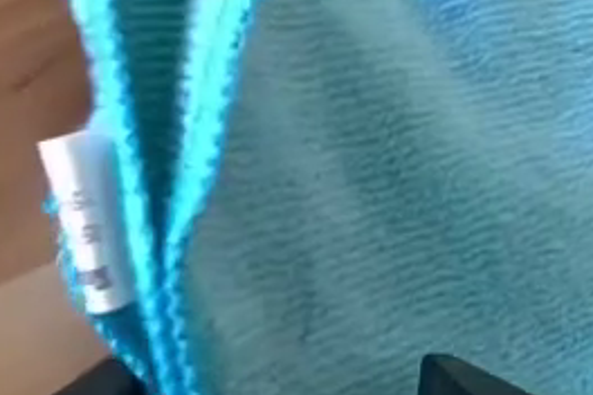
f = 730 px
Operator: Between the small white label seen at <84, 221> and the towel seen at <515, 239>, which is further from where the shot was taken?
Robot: towel
